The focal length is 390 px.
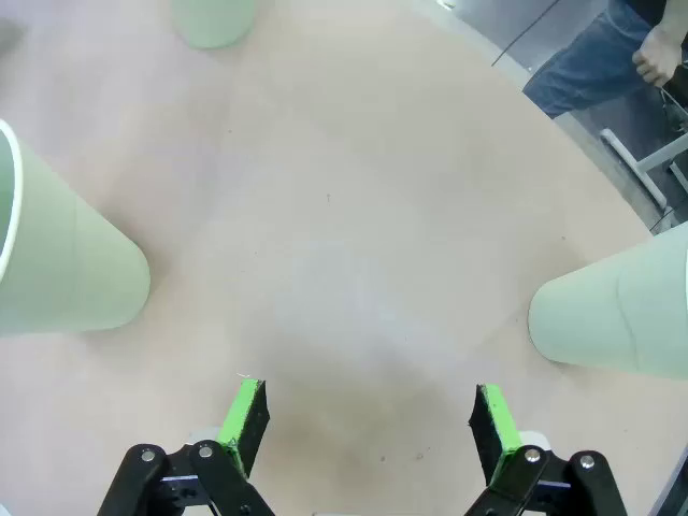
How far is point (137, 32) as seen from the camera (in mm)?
280

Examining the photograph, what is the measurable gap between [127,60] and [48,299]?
0.265 m

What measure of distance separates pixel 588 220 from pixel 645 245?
15.5 centimetres

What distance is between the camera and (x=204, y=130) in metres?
0.273

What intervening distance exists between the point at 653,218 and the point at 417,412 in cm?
186.6

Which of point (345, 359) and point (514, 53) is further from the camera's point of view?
point (514, 53)

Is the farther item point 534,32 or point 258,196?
point 534,32

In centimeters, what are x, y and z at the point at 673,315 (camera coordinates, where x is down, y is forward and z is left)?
(1.8, 12.7, -14.6)

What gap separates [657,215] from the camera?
56.09 inches

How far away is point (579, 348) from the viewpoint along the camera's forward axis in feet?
0.697

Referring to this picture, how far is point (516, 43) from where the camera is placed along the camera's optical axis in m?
1.452

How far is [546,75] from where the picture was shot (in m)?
0.835

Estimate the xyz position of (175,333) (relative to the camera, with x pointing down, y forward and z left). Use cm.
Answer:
(4.1, 24.9, 11.6)

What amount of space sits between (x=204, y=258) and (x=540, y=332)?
249 millimetres

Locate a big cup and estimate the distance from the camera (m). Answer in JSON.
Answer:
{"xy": [65, 268], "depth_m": 0.129}

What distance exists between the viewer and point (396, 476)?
0.251m

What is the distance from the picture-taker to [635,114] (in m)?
1.503
